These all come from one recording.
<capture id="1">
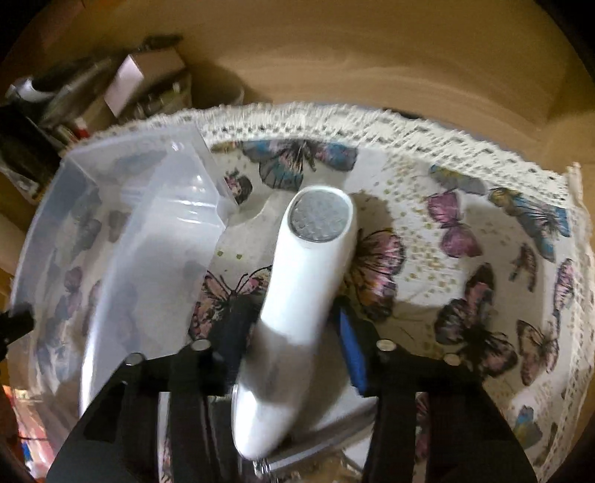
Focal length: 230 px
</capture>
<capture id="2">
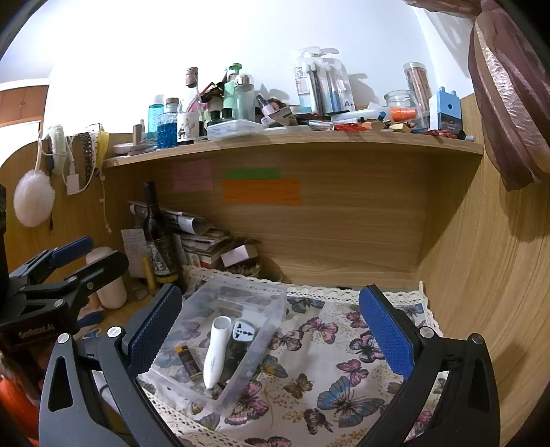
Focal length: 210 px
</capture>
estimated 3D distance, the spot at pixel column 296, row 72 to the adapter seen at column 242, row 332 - 0.53 m.
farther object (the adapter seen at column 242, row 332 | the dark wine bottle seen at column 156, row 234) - The dark wine bottle.
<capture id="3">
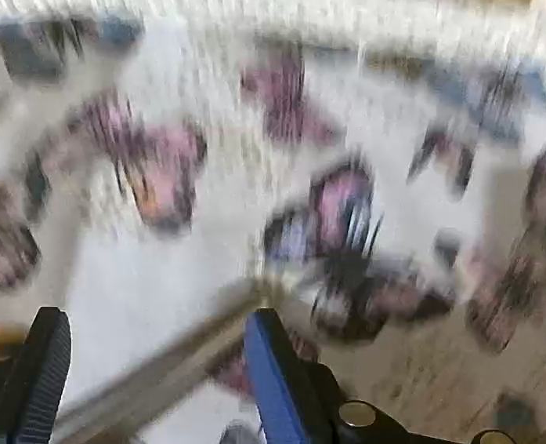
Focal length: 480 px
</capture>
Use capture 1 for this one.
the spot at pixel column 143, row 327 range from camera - 0.13 m.
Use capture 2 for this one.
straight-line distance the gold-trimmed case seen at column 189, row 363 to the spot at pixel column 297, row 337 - 0.20 m.
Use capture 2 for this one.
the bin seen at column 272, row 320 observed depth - 0.35 m.
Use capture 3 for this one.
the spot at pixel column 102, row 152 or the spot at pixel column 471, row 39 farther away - The spot at pixel column 471, row 39.
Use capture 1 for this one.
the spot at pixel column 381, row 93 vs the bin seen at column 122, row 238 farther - The spot at pixel column 381, row 93.
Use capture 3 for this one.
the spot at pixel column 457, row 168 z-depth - 0.22 m.
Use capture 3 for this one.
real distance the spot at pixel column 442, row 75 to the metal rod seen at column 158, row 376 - 0.20 m.
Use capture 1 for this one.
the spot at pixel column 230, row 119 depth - 0.17 m.
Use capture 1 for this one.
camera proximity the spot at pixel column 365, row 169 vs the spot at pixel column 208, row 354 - The spot at pixel column 208, row 354.
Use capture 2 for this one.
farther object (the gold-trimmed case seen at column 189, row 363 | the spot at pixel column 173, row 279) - The spot at pixel column 173, row 279.
